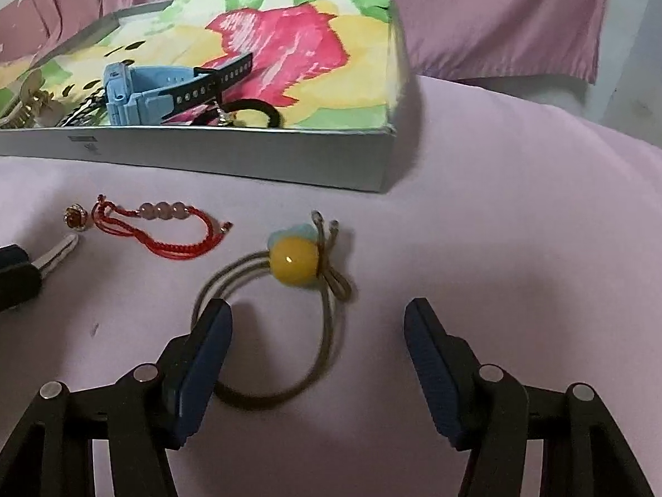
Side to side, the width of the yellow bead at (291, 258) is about 1.7 cm.
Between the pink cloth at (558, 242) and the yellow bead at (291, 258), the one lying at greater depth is the pink cloth.
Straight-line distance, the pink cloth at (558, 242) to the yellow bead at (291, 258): 13.4 cm.
